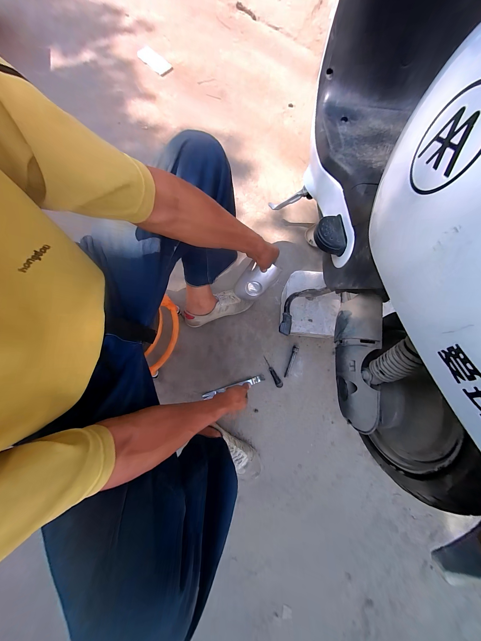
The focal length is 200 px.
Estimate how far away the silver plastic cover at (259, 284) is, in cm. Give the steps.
Opposite edges: (273, 264), (245, 300)
Actual size across the line of sight ≈ 15.2 cm
Size in the image = sqrt((273 - 245)^2 + (300 - 264)^2) = 46 px
Depth = focal length * actual size / size in the image = 200 * 15.2 / 46 = 66.1 cm
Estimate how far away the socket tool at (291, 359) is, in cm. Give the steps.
Opposite edges: (296, 344), (286, 377)
Actual size across the line of sight ≈ 13.1 cm
Size in the image = sqrt((296 - 286)^2 + (377 - 344)^2) = 34 px
Depth = focal length * actual size / size in the image = 200 * 13.1 / 34 = 77.1 cm
